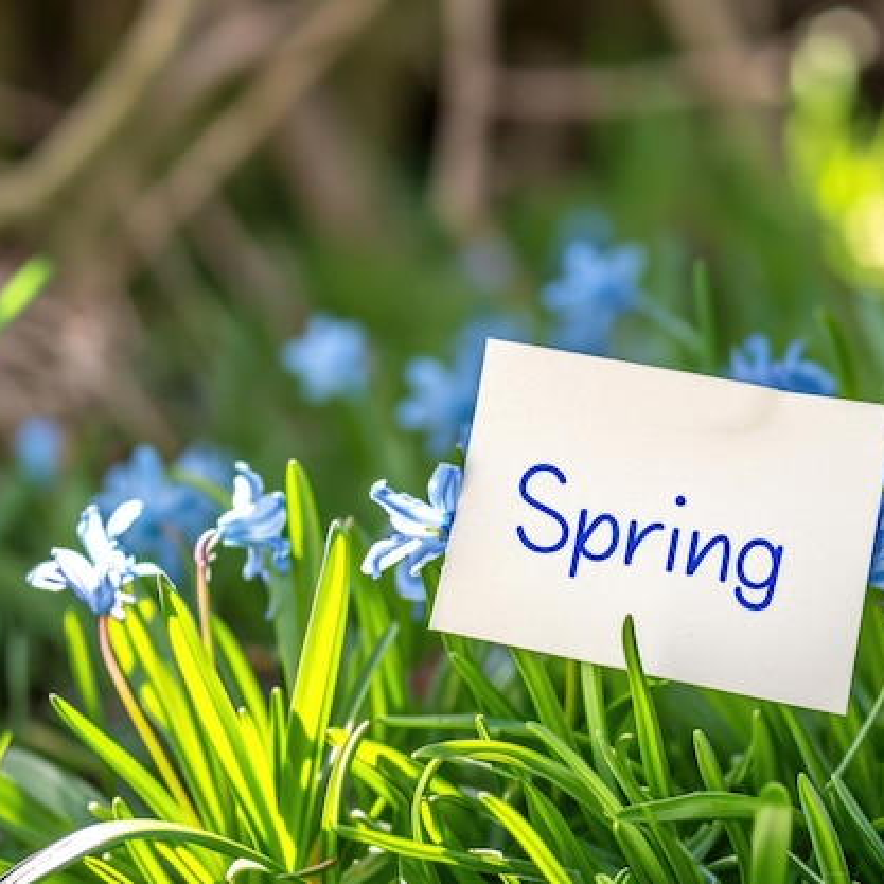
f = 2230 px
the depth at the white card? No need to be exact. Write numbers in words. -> Forty-seven centimetres
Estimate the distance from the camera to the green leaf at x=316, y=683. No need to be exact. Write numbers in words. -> Forty-seven centimetres
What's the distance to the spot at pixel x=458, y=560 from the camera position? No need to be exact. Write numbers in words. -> Forty-seven centimetres
